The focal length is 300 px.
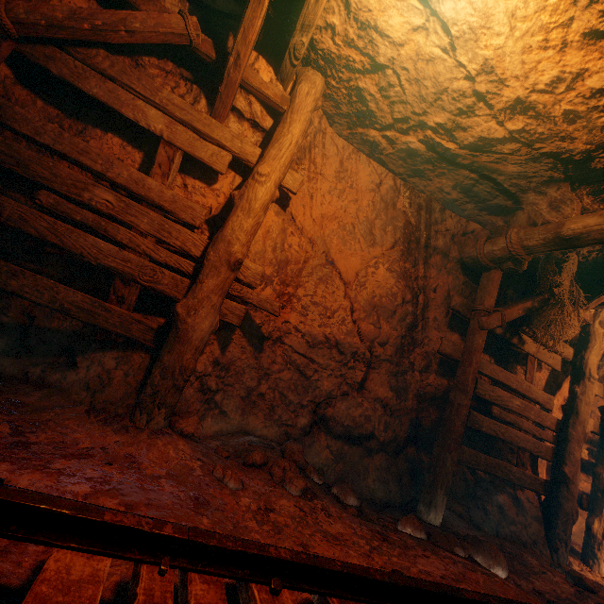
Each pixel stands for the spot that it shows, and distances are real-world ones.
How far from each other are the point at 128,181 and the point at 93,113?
1.02 meters

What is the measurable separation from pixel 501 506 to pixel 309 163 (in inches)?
239

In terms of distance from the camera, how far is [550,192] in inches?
160

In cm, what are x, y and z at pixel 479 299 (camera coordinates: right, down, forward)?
(271, -4, 460)

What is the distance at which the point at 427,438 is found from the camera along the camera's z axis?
489 cm

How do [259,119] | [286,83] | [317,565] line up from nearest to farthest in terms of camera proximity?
[317,565] → [286,83] → [259,119]

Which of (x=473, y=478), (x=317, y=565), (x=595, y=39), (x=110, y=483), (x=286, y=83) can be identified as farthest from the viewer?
(x=473, y=478)

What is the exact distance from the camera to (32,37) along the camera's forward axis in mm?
2852

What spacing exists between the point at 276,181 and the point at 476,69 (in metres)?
2.23

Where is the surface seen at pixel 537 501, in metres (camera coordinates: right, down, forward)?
(3.82, 3.24, 4.90)

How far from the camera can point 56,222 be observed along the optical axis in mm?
2820

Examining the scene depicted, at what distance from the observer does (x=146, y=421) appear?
2711 millimetres

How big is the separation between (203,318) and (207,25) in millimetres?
3482

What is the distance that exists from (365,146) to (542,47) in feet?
7.31

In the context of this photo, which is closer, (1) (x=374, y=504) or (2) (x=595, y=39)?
(2) (x=595, y=39)

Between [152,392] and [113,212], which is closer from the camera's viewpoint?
[152,392]

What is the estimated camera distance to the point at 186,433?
288 cm

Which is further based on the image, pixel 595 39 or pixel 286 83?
pixel 286 83

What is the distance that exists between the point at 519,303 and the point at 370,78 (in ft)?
12.4

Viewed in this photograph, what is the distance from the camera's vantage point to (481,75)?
296cm

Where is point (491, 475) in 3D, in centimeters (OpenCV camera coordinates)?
(285, 261, 454)

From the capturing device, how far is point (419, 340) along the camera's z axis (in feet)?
15.7

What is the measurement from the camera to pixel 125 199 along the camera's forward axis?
3045 millimetres
